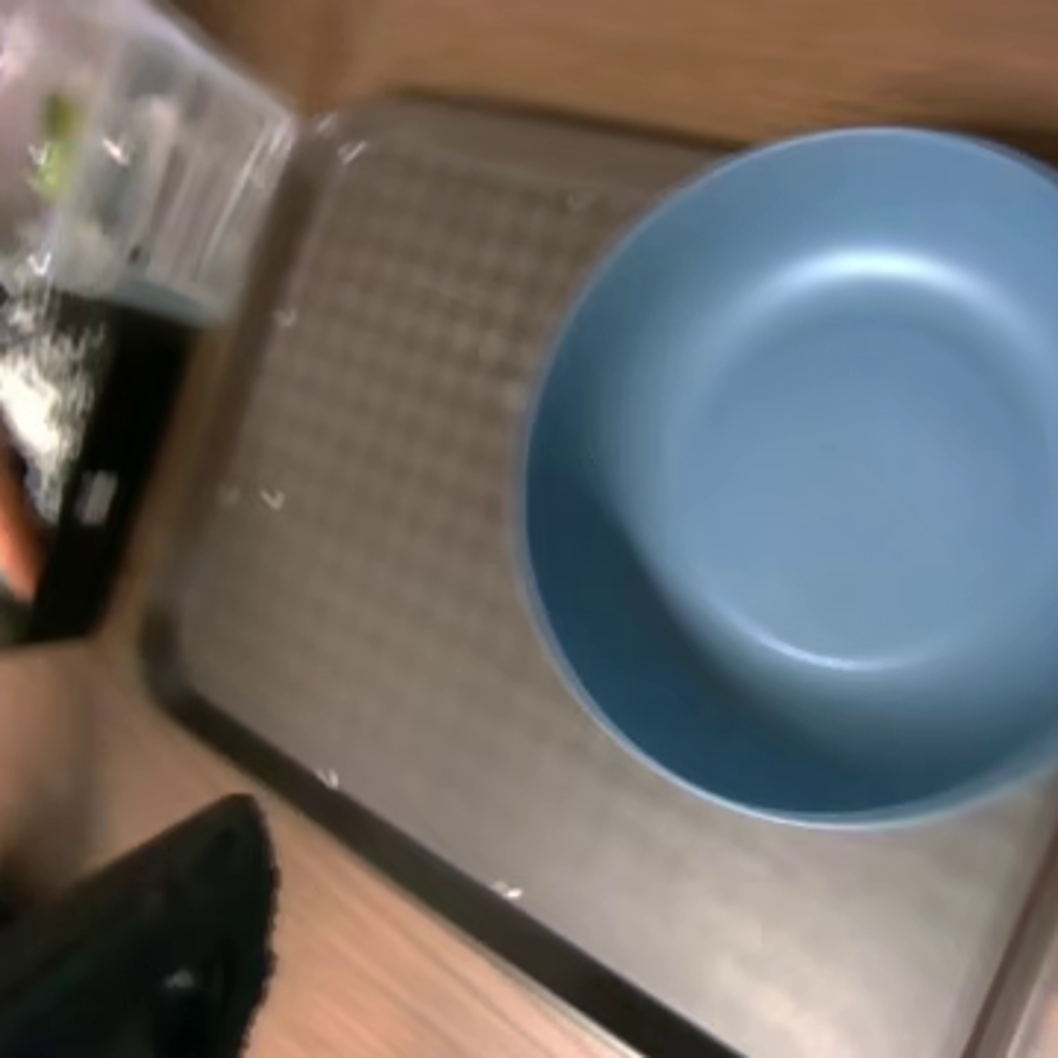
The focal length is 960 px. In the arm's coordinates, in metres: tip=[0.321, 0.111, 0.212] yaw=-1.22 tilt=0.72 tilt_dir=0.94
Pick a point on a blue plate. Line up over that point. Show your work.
Blue plate: at (874, 456)
Where the gripper would land: (961, 744)
Error right in the image ~ -0.028 m
Error up in the image ~ 0.089 m
Image right, in the arm's axes = (cos(yaw), sin(yaw)) = (cos(-1.22), sin(-1.22)) = (0.344, -0.939)
Image up, in the arm's axes = (-sin(yaw), cos(yaw)) = (0.939, 0.344)
Move = error right * image right + error up * image up = -0.028 * (0.344, -0.939) + 0.089 * (0.939, 0.344) = (0.074, 0.057) m
Target = tip + move = (0.321, 0.111) + (0.074, 0.057) = (0.395, 0.168) m
Distance to move = sqrt(0.074**2 + 0.057**2) = 0.093 m
Already lined up (within 0.02 m)? 0.093 >= 0.02, so no
